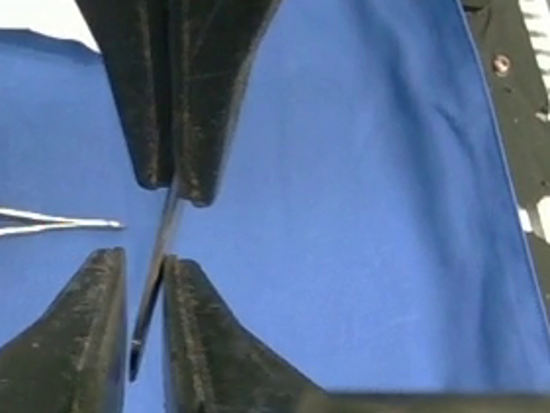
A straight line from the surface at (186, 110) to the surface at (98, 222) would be 18.6 centimeters long.
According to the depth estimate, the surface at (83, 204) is 30.7 centimeters from the camera.
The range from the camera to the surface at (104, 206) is 31.0 centimeters.
